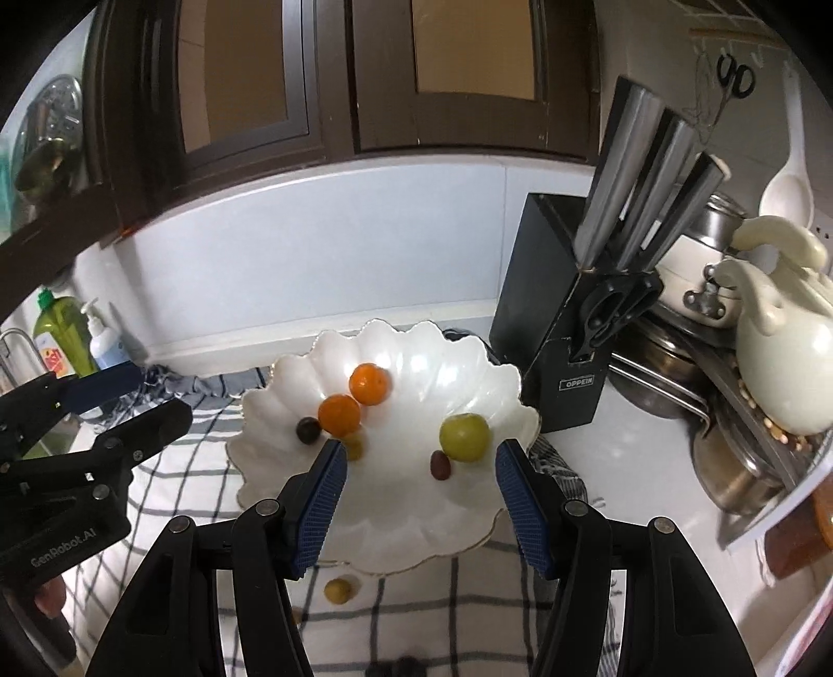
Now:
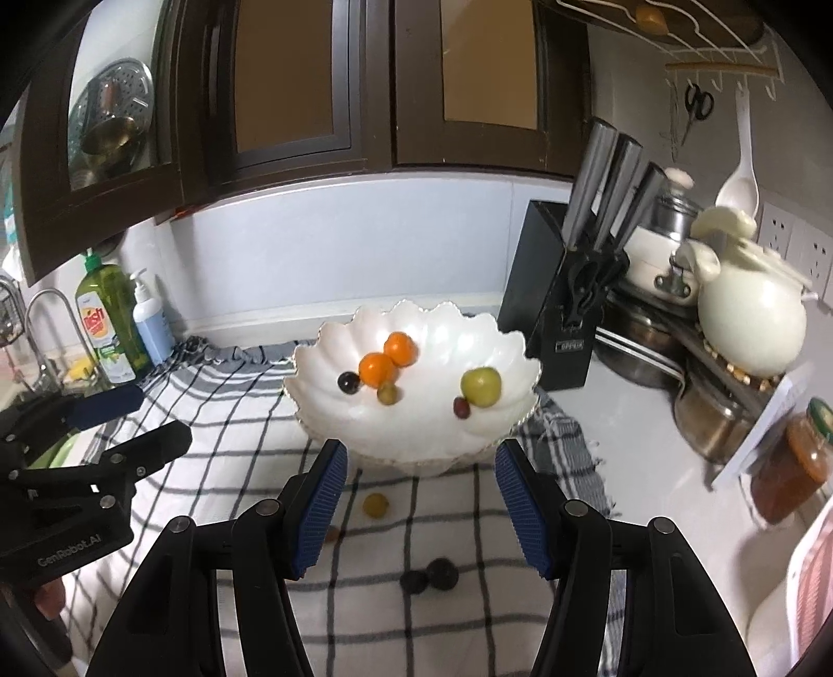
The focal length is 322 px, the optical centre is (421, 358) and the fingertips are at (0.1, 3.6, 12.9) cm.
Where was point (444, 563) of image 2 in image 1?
[410, 662]
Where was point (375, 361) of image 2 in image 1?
[338, 406]
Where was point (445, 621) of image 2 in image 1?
out of view
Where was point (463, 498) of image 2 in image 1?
[437, 584]
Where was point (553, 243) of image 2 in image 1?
[561, 257]
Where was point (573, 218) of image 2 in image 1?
[593, 228]
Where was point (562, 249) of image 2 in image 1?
[575, 270]
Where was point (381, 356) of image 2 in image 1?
[345, 400]
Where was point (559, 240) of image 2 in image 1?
[570, 256]
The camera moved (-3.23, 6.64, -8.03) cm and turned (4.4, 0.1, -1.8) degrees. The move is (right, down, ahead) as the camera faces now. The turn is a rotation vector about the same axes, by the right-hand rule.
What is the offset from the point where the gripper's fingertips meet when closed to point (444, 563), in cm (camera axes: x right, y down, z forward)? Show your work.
In image 1: (410, 662)
Lens distortion: too large to triangulate
Estimated depth ≈ 20.8 cm
Right of the camera ≈ 1.7 cm
Down from the camera ≈ 15.5 cm
From the fingertips = (right, down, depth) - fingertips = (1.7, 15.5, 20.8) - (0.1, 3.6, 12.9) = (1.6, 11.9, 7.9) cm
If I closed now, would that point be between the fingertips? no
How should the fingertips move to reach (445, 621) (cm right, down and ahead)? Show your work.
In image 1: out of view, so can't triangulate
Estimated depth ≈ 18.4 cm
Right of the camera ≈ 1.8 cm
Down from the camera ≈ 20.0 cm
From the fingertips = (right, down, depth) - fingertips = (1.8, 20.0, 18.4) - (0.1, 3.6, 12.9) = (1.7, 16.4, 5.5) cm
If I closed now, would that point be between the fingertips? no
